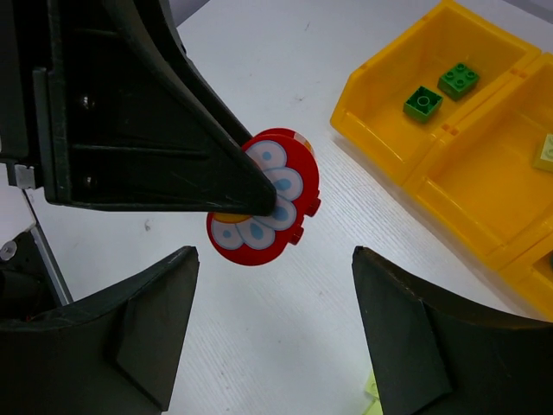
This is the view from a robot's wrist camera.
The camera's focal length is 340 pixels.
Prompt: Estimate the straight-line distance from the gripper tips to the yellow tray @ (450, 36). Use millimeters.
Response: ~384 millimeters

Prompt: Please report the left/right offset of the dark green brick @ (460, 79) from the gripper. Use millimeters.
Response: right by 216 millimeters

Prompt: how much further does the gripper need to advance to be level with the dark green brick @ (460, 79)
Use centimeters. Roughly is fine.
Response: ~29 centimeters

